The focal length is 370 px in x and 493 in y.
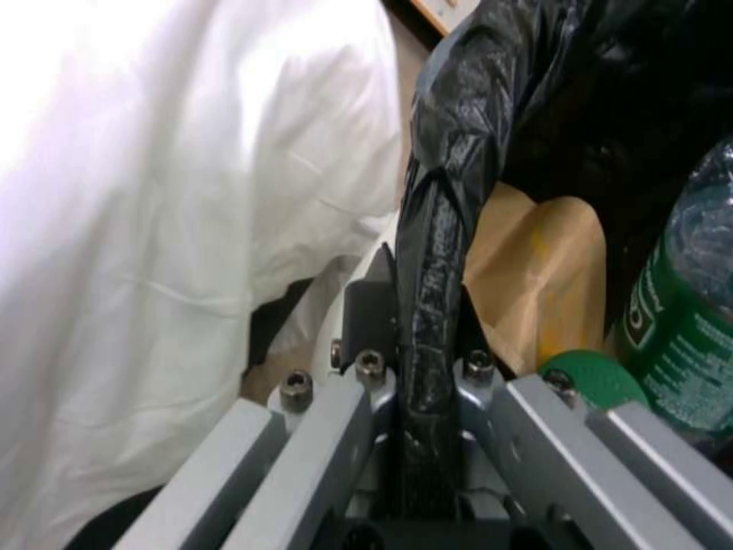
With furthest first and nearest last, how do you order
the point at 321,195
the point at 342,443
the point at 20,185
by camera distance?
the point at 321,195 > the point at 20,185 > the point at 342,443

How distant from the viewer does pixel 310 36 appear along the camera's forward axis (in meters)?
0.227

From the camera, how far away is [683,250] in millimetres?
142

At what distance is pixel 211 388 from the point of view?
8.25 inches

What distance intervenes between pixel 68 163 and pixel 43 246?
20 millimetres

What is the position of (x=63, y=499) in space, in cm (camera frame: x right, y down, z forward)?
(-14.4, 8.0, 17.5)

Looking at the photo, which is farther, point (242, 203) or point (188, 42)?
point (242, 203)

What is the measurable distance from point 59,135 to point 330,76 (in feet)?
0.561

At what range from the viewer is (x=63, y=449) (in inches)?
6.11

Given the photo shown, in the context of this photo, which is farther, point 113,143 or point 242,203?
point 242,203

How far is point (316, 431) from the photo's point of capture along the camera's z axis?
0.244ft

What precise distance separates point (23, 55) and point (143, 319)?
8.1cm

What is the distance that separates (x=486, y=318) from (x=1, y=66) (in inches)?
6.78

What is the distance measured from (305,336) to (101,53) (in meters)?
0.532

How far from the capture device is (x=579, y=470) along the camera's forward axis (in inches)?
2.57

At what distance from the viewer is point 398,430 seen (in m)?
0.092

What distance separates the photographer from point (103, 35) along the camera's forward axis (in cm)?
11.9

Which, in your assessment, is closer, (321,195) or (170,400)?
(170,400)

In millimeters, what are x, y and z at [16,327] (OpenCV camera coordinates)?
(-102, 11, 108)

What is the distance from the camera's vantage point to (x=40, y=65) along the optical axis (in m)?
0.106

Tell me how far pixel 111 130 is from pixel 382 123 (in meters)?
0.235

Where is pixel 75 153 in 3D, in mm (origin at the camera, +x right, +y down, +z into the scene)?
(-89, -28, 113)

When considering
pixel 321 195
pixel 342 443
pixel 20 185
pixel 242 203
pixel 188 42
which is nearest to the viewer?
pixel 342 443
